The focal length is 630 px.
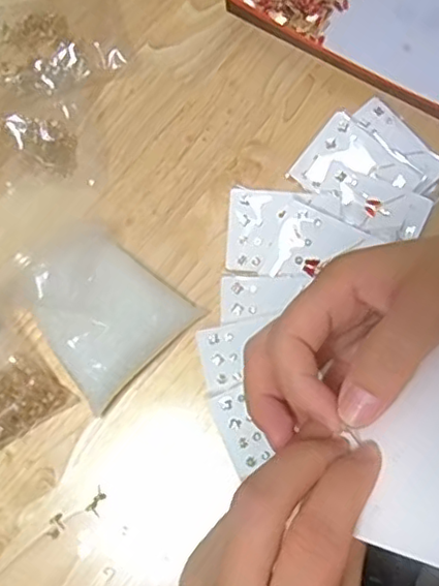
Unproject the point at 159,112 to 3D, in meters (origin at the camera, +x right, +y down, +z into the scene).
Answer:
(-0.062, -0.191, 0.673)

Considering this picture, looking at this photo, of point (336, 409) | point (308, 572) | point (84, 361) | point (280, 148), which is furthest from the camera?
point (280, 148)

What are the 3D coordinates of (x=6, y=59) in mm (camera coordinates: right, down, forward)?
(-226, -251, 698)

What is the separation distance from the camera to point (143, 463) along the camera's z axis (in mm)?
607

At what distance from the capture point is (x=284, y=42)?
678 mm

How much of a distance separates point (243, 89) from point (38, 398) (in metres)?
0.38

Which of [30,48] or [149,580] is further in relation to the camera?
[30,48]

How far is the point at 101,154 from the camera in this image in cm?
66.6

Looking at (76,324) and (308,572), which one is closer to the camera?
(308,572)

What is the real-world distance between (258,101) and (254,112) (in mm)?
13

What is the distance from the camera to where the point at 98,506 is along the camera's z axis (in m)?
0.59

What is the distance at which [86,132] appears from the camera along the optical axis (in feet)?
2.21

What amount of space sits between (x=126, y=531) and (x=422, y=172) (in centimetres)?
44.6

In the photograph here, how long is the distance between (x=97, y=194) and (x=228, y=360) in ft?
0.73

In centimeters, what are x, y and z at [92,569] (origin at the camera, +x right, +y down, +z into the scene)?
(-11.3, 25.0, 58.3)

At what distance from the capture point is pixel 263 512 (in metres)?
0.19

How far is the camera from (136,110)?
0.68 meters

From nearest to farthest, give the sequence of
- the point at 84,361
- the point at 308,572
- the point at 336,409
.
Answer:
the point at 308,572 < the point at 336,409 < the point at 84,361

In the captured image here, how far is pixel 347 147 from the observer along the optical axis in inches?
24.27

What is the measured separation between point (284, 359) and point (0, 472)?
1.495 feet

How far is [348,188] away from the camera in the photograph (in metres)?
0.61

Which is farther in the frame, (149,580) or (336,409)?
(149,580)

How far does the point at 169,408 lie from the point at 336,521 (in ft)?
1.42
